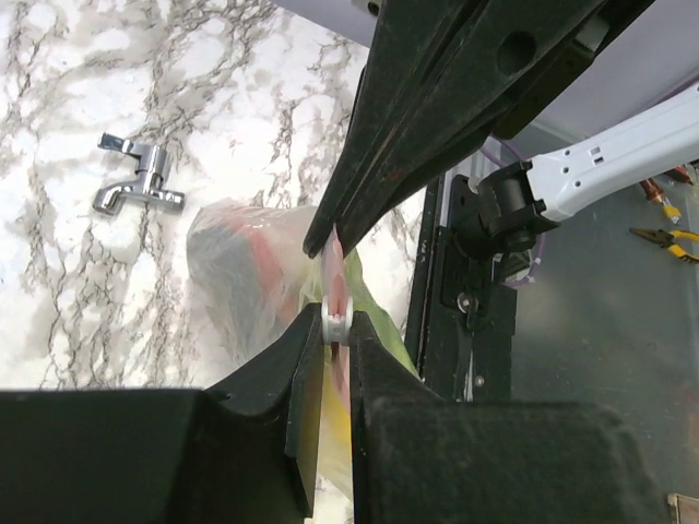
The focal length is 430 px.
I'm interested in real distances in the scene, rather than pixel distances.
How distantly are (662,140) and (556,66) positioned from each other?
0.32m

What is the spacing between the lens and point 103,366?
389mm

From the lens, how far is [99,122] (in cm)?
46.1

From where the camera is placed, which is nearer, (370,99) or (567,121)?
(370,99)

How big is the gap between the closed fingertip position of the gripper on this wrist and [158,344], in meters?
0.32

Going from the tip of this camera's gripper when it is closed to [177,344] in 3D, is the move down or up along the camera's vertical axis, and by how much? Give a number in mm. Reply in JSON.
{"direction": "down", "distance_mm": 57}

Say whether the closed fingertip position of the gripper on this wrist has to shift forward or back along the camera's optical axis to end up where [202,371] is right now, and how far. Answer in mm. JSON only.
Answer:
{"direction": "forward", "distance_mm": 268}

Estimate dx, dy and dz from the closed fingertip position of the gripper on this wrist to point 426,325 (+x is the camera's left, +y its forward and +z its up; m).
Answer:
(-0.097, 0.375, -0.053)

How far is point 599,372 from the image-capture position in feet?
1.95

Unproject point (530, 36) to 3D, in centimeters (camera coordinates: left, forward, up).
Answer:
(-3.9, 9.4, 5.1)

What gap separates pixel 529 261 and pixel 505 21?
0.55 meters

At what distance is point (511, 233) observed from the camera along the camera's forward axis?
0.47 meters

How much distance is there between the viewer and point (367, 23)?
0.63 meters

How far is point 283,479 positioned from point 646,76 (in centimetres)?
77.9

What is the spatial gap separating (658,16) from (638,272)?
368mm

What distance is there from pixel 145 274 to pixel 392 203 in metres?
0.36

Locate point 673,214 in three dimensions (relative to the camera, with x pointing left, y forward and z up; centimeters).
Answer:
(-57.7, 76.0, 9.5)

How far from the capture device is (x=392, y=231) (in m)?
0.55

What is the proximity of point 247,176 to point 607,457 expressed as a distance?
1.666 feet

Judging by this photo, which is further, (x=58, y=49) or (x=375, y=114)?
(x=58, y=49)

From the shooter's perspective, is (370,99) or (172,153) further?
(172,153)

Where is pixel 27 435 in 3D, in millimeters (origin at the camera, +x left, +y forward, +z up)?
(24, 31, -12)

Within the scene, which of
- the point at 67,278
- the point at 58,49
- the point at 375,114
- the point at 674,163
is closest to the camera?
the point at 375,114

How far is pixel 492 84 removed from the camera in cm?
10.1

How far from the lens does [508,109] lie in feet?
0.47

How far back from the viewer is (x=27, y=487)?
0.03 meters

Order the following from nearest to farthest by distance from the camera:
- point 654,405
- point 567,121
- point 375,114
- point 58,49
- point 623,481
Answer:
point 623,481
point 375,114
point 58,49
point 654,405
point 567,121
